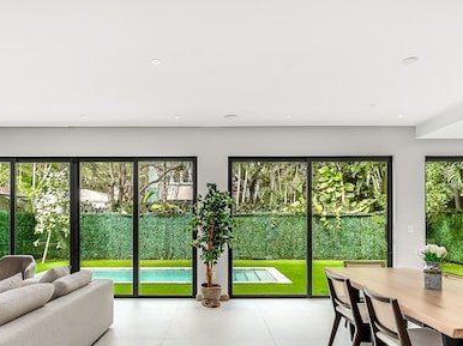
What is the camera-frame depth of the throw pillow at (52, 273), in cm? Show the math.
Edges: (38, 281), (68, 266)
Physical span across the line of sight ~ 32.9 cm
Apparent span = sqrt((68 - 38)**2 + (281 - 266)**2) = 34 px
Focal length ~ 370 px
Depth = focal length * physical span / apparent span = 370 * 32.9 / 34 = 358.0 cm
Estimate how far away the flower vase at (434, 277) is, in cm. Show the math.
Edges: (432, 261), (433, 290)
Physical span across the line of sight ~ 23.2 cm
Apparent span = sqrt((433 - 432)**2 + (290 - 261)**2) = 29 px
Depth = focal length * physical span / apparent span = 370 * 23.2 / 29 = 296.0 cm
